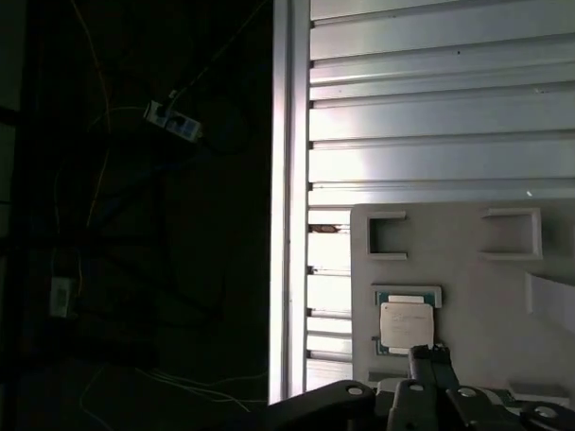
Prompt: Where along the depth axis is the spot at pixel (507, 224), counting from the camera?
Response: 31 cm

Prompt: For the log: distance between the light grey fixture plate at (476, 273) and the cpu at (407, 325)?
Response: 7 cm

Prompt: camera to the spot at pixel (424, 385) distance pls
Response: 11 cm

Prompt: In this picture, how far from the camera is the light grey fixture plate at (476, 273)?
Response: 31 cm

